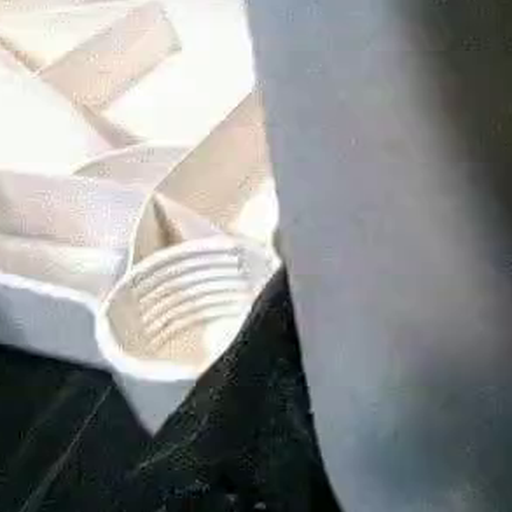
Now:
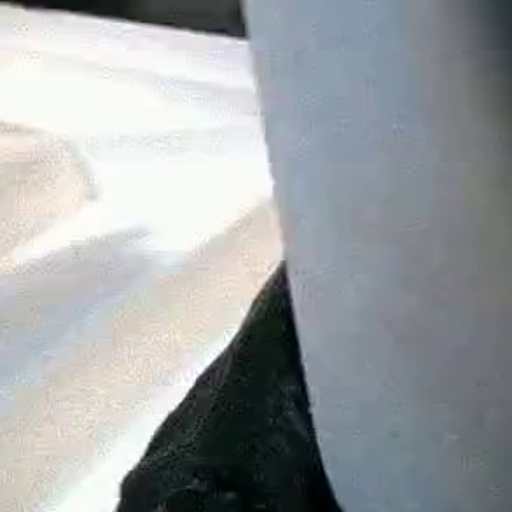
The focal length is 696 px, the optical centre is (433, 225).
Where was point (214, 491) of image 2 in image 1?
on the gripper
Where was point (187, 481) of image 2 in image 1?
on the gripper
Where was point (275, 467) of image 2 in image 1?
on the gripper
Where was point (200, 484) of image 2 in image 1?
on the gripper
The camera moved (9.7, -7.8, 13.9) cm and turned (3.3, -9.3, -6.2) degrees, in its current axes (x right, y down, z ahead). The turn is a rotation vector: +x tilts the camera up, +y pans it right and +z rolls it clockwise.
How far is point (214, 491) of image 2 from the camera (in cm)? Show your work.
In image 1: it moves with the camera, so can't triangulate
Estimated depth: about 6.2 cm
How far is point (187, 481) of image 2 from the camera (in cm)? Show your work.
In image 1: it moves with the camera, so can't triangulate
Estimated depth: about 6.2 cm
